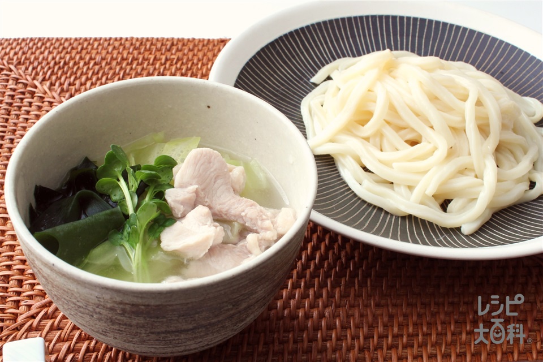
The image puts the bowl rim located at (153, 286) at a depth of 12 inches.
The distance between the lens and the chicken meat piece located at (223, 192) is 15 inches.
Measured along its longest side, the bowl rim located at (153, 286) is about 5 inches.
